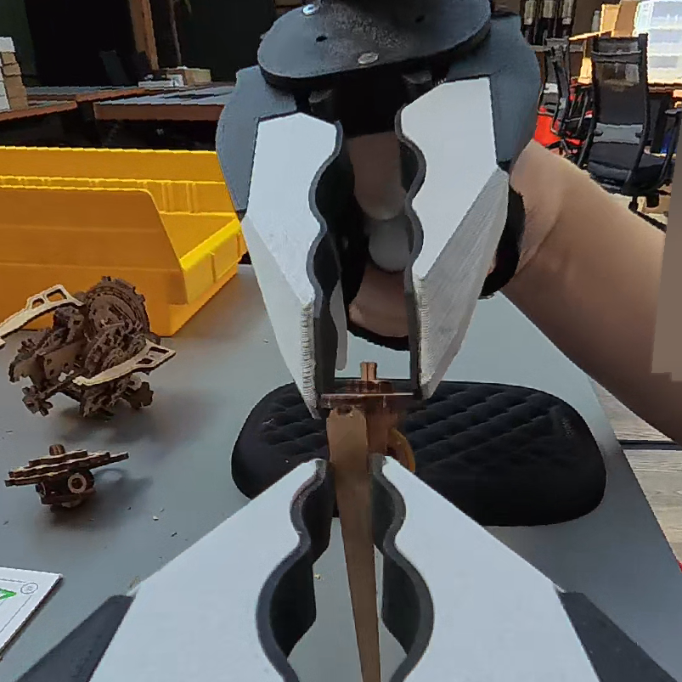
The spot at x=291, y=195 has a depth from the camera of 203 millimetres.
The actual distance between the spot at x=393, y=537 and the spot at x=235, y=420 is close to 302 millimetres.
For the spot at x=393, y=537 versus the spot at x=235, y=420, the deeper object is the spot at x=235, y=420.
The estimated depth of the spot at x=517, y=223 from the camera is 216 millimetres.
The camera is separated from the spot at x=126, y=146 by 4286 millimetres.
Between the spot at x=517, y=223 and the spot at x=291, y=195, the distance is 67 millimetres.
Seen from the camera, the spot at x=559, y=509 lies at a depth of 299 millimetres.
